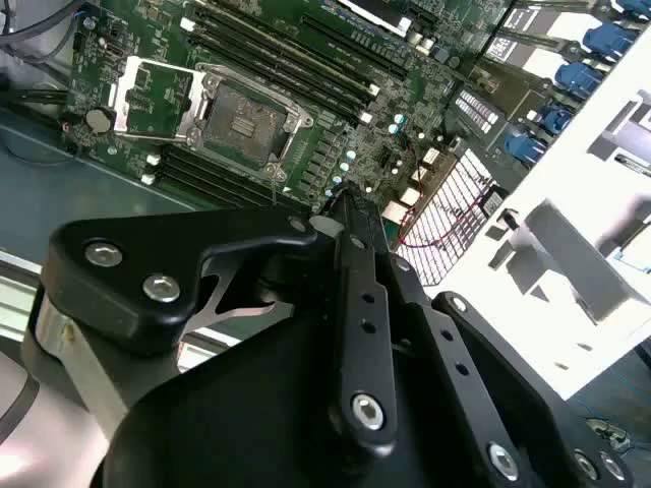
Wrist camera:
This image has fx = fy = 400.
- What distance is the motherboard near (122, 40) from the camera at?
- It's about 31.0 centimetres away.
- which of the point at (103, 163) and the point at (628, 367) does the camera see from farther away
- The point at (628, 367) is the more distant one.
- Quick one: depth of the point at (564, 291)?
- That's 44.1 centimetres.
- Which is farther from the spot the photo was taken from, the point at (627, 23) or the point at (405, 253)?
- I'd go with the point at (405, 253).
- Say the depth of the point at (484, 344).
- Maybe 10.5 centimetres.
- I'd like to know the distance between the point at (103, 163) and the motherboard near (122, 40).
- Just about 11.1 centimetres.
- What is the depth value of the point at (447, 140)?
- The camera is 33.7 centimetres from the point at (447, 140).
